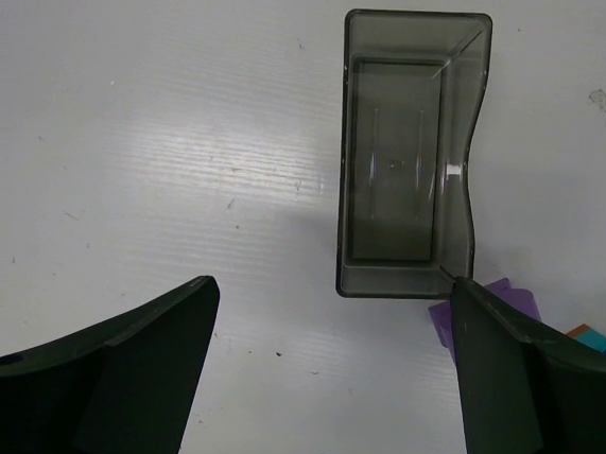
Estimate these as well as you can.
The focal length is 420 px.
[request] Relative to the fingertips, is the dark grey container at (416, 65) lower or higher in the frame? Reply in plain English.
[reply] The dark grey container at (416, 65) is higher in the frame.
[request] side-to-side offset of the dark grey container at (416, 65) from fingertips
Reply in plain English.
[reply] Looks like 5.7 centimeters to the right.
